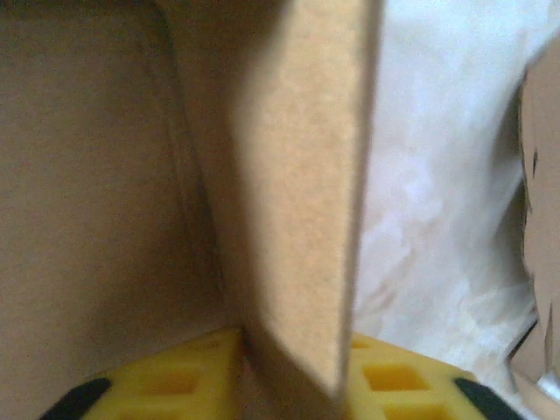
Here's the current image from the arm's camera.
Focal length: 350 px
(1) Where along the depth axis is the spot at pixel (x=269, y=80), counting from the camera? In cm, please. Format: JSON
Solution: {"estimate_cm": 4.9}
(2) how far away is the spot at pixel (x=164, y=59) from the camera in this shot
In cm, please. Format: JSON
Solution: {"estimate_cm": 6.8}
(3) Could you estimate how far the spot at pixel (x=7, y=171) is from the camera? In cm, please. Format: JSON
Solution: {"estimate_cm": 6.3}
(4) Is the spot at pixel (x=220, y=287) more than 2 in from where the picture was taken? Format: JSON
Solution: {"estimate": true}
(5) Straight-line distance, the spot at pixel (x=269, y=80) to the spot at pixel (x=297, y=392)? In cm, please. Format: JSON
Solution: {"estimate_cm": 5.9}
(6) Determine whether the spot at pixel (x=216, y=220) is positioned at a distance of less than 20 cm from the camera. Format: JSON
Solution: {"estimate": true}
